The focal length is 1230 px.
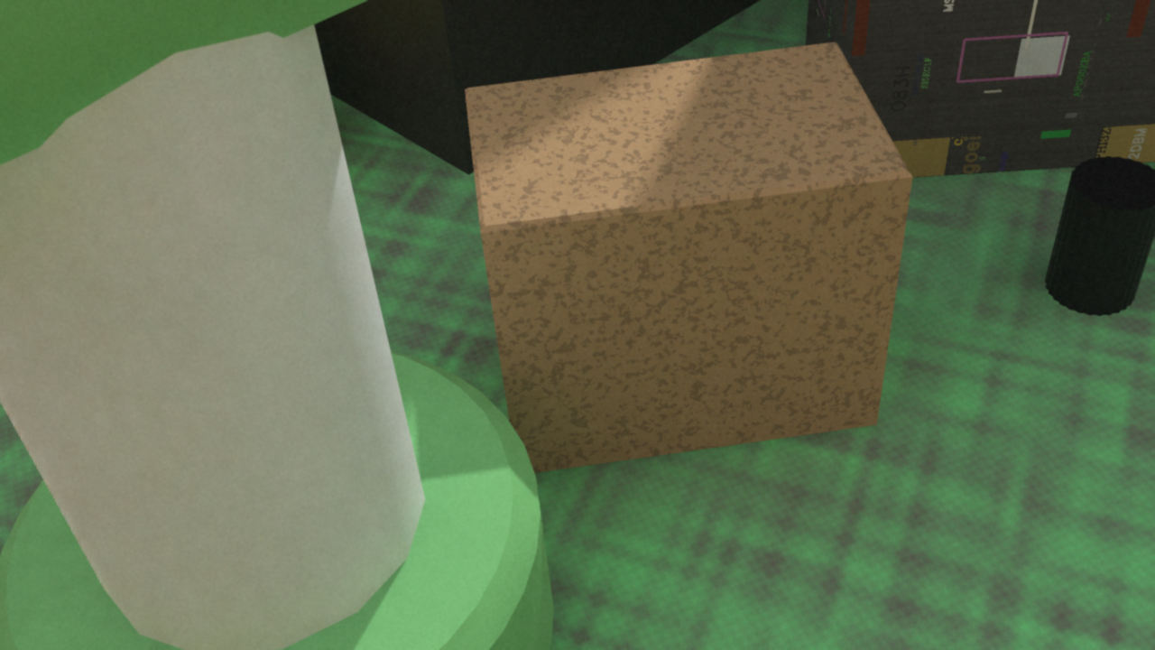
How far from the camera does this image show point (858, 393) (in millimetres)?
239

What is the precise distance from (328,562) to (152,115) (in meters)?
0.074

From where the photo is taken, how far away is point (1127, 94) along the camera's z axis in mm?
290

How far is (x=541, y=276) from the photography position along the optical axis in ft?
0.685

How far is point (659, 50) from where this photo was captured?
1.157 ft

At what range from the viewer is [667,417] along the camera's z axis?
23.6 centimetres

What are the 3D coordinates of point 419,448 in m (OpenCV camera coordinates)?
(-0.026, 0.020, 0.203)

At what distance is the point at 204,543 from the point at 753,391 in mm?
112

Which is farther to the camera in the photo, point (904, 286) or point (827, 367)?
point (904, 286)

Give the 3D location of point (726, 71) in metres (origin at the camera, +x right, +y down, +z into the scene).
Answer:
(0.028, -0.048, 0.231)

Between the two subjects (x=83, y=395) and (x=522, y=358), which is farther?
(x=522, y=358)

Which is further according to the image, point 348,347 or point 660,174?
point 660,174

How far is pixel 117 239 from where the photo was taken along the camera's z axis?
0.126 m

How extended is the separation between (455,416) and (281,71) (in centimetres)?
8.9

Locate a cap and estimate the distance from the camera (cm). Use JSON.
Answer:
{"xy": [1103, 236], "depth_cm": 25.2}

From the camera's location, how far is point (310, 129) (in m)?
0.139

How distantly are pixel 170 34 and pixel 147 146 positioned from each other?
0.043 feet

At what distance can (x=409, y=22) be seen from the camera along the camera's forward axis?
30.1 cm
